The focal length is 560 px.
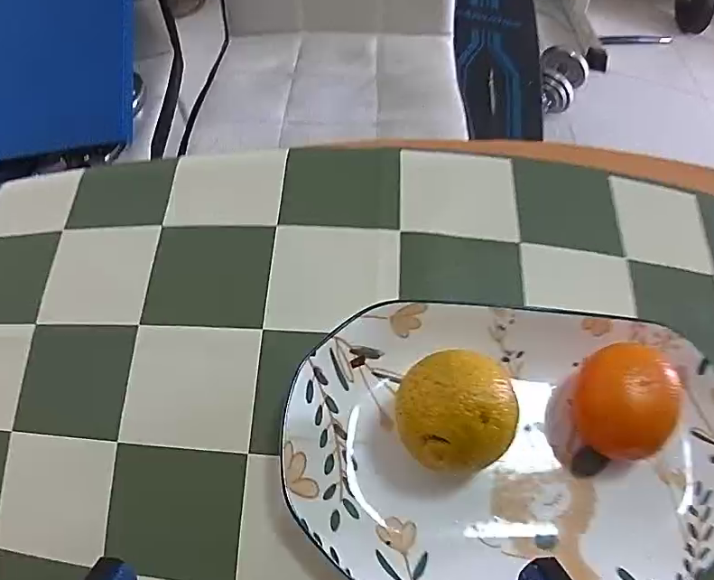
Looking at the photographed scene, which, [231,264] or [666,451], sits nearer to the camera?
[666,451]

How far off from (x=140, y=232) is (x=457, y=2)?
1.38 meters

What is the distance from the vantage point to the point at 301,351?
323mm

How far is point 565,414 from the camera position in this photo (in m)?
0.30

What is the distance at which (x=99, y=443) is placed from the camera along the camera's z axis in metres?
0.30

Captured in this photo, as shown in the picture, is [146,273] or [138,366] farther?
[146,273]

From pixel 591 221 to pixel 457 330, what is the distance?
149 millimetres

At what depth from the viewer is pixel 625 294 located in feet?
1.14

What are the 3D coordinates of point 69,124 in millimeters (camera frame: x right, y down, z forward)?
(-437, -281, 762)

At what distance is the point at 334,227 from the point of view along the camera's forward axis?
1.199 feet

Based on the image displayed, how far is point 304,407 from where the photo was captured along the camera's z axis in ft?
0.93

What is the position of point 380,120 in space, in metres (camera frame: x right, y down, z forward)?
(0.038, -0.263, 0.829)

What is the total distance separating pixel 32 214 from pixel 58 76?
0.50 m

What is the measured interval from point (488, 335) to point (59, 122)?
0.76m

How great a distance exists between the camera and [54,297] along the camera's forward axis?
1.125 feet

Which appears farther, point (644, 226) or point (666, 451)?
point (644, 226)

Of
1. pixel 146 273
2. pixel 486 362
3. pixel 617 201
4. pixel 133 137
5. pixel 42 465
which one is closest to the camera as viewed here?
pixel 486 362

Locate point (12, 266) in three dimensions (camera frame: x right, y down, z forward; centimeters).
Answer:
(-25.4, -2.9, 35.7)

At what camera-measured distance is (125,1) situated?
2.362 feet

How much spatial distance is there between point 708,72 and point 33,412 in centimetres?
226.1

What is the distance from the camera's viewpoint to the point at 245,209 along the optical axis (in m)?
0.37

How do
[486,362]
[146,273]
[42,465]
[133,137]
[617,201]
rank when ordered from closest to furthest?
[486,362] → [42,465] → [146,273] → [617,201] → [133,137]

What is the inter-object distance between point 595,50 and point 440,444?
1.76 m
